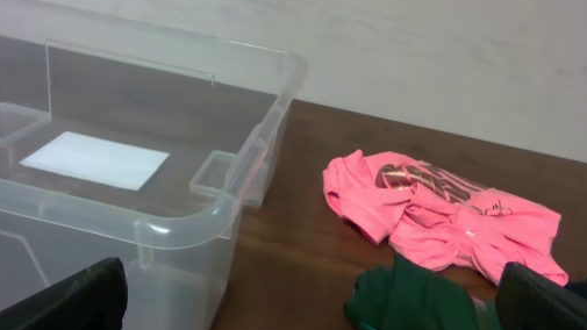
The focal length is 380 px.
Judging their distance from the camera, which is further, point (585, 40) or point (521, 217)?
point (585, 40)

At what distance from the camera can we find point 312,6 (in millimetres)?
546

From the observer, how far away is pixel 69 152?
0.393 m

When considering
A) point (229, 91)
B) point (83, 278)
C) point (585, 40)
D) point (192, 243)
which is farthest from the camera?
point (585, 40)

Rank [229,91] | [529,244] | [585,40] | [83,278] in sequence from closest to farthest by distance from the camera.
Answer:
[83,278]
[529,244]
[229,91]
[585,40]

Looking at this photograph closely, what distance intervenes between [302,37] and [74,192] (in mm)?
378

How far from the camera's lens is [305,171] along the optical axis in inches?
17.83

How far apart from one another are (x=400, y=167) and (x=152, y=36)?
284 mm

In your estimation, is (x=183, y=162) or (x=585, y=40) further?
(x=585, y=40)

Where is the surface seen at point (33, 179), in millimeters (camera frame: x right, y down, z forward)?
(-237, 13, 353)

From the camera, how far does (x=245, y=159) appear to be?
0.211m

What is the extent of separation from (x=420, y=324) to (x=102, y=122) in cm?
39.2

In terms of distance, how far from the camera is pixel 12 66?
0.427 m

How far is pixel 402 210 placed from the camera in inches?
13.46

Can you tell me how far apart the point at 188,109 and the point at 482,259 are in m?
0.328

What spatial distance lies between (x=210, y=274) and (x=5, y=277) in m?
0.126

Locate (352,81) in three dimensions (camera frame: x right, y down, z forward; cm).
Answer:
(9.5, -13.2, 59.2)

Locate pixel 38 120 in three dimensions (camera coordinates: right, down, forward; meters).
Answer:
(-0.287, -0.051, 0.434)

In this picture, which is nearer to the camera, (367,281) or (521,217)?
(367,281)

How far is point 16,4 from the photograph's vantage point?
39.5 cm

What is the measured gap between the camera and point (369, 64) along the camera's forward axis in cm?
57.4

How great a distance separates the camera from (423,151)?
0.537m

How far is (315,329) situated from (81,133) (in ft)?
1.078
